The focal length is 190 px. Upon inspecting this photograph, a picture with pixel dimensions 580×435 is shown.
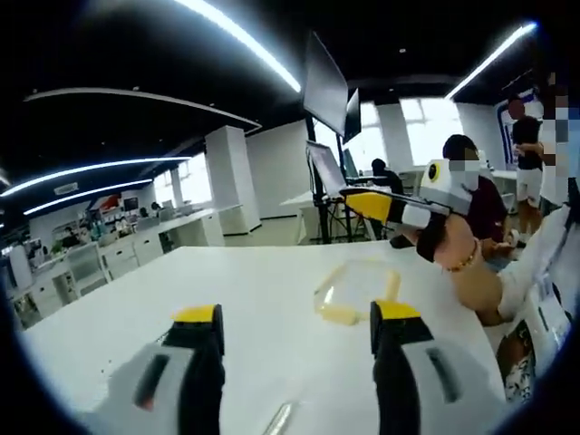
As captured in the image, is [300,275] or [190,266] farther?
[190,266]

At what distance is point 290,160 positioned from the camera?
15.010 feet

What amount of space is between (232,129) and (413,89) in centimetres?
452.6

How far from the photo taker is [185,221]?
2.567m

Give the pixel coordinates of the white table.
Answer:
(136, 299)

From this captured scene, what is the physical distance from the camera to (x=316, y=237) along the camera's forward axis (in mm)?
2757

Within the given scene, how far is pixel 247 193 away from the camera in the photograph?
428.3 cm

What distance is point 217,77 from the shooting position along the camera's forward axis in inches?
82.59

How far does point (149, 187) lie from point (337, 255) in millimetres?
6981

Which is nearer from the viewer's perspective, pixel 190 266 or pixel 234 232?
pixel 190 266

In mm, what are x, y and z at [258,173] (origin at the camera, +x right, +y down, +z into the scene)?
(-936, -1131, 4876)

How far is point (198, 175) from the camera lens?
5086mm

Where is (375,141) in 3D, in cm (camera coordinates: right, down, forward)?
(193.4, -178.2, 401.9)

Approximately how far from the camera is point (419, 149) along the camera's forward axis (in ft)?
12.028

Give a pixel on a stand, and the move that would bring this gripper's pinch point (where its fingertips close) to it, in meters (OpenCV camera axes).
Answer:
(327, 91), offset (0.144, -0.586, 0.556)

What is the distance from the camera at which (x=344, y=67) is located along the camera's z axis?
2714 millimetres

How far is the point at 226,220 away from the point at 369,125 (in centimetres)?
402.6

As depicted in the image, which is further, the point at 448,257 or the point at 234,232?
the point at 234,232

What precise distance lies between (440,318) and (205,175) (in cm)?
568.7
